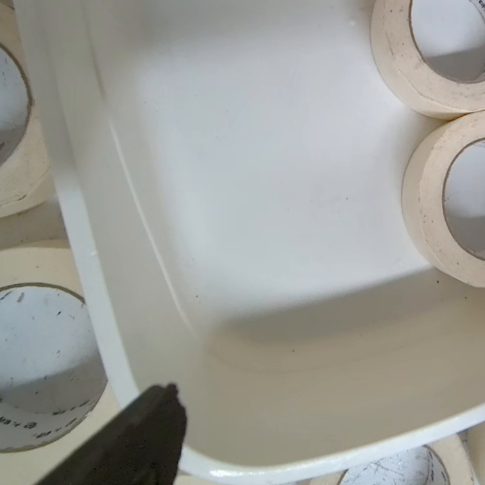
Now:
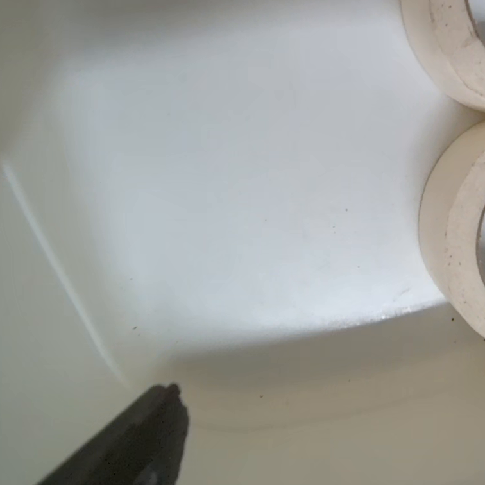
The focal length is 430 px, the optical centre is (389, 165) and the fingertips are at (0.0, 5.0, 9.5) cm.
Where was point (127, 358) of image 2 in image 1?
[194, 317]
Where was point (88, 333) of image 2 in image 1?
[169, 291]
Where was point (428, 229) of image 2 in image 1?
[408, 204]
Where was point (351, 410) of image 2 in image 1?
[364, 355]
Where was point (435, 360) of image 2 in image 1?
[427, 312]
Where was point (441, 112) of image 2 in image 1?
[408, 122]
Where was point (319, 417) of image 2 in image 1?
[339, 361]
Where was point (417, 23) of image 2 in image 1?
[383, 58]
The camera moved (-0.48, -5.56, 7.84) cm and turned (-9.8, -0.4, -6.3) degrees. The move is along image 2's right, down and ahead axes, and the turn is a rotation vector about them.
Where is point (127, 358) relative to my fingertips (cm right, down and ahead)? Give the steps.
Match in image 1: (194, 317)
Lens distortion: small
Without the rotation = (194, 317) rotated by (9.8, 0.4, 6.3) degrees = (194, 217)
Disparity in y = 217 − 358 = -141 px
Pixels from centre = 217 − 165 = 52 px
Depth = (focal length × move down − pixels from centre × move ahead) ÷ disparity = (430 × (-5.56) − 52 × 7.84) ÷ (-141) = (-2390.8 − 407.68) ÷ (-141) = -2798.48 ÷ (-141) = 19.8 cm
Right of the camera ≈ -12.1 cm
Down from the camera ≈ 8.4 cm
Offset = (right, down, depth) − fingertips = (-12.1, 8.4, 19.8) − (0.0, 5.0, 9.5) = (-12.1, 3.4, 10.3) cm
Would the fingertips close on that exact spot? no
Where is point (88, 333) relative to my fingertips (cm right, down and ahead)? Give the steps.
Match in image 1: (169, 291)
Lens distortion: small
Without the rotation = (169, 291) rotated by (9.8, 0.4, 6.3) degrees = (171, 191)
Disparity in y = 191 − 333 = -142 px
Pixels from centre = 191 − 165 = 26 px
Depth = (focal length × move down − pixels from centre × move ahead) ÷ disparity = (430 × (-5.56) − 26 × 7.84) ÷ (-142) = (-2390.8 − 203.84) ÷ (-142) = -2594.64 ÷ (-142) = 18.3 cm
Right of the camera ≈ -12.9 cm
Down from the camera ≈ 6.7 cm
Offset = (right, down, depth) − fingertips = (-12.9, 6.7, 18.3) − (0.0, 5.0, 9.5) = (-12.9, 1.7, 8.8) cm
Would the fingertips close on that exact spot? no
